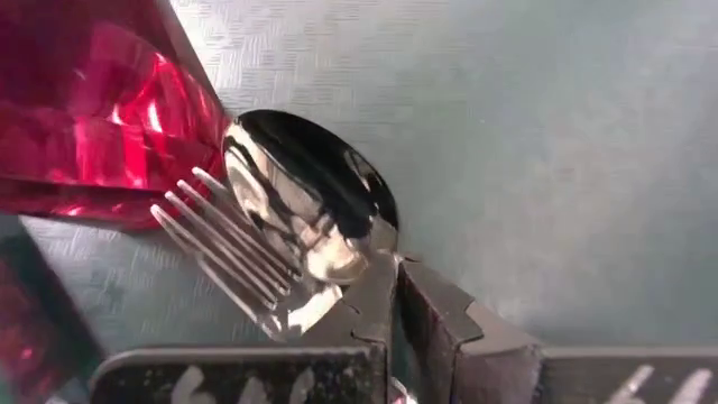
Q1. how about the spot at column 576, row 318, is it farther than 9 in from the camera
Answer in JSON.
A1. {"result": false}

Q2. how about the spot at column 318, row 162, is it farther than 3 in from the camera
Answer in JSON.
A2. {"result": true}

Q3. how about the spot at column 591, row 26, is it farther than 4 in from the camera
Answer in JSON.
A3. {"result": true}

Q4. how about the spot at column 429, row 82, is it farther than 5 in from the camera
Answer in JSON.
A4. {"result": true}

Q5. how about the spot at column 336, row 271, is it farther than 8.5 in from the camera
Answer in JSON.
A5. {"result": false}

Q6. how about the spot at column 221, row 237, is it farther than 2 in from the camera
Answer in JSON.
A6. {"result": true}

